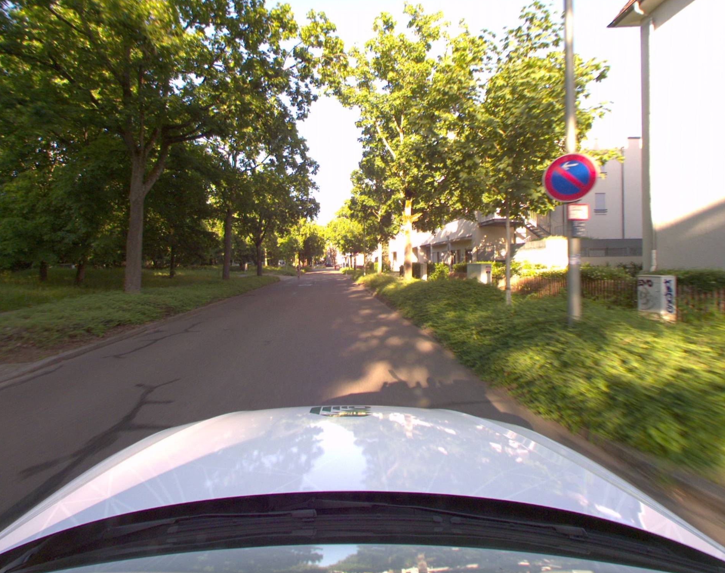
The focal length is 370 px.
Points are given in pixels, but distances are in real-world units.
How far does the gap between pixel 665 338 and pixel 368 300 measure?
12.1m

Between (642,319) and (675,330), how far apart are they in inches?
34.6

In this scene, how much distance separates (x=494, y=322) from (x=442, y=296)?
4.41 metres

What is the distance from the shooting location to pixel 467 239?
31521 millimetres

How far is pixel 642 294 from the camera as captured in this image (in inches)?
363

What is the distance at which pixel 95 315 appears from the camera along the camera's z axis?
8201mm

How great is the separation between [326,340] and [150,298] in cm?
640

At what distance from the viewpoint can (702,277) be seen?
822cm

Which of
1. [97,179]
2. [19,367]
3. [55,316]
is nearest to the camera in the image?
[19,367]

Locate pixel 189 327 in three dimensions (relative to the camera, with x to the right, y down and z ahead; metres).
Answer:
(-4.41, 1.03, 9.23)

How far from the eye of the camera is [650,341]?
421cm

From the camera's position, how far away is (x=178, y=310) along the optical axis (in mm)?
11872

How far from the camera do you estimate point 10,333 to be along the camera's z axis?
20.7 feet

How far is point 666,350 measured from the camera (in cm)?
413

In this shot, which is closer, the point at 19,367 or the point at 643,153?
the point at 19,367

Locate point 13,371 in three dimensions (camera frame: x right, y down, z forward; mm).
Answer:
(-5309, 1280, 5359)

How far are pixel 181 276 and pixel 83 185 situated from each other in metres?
15.3

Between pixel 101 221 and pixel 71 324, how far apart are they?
957cm

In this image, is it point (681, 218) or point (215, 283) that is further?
point (215, 283)

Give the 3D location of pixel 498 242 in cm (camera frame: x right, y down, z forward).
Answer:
(1045, -349, 2988)

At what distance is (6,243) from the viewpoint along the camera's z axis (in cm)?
1394

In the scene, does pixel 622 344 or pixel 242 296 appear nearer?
pixel 622 344

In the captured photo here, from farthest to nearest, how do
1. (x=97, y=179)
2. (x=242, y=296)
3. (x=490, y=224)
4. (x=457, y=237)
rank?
(x=457, y=237) → (x=490, y=224) → (x=242, y=296) → (x=97, y=179)
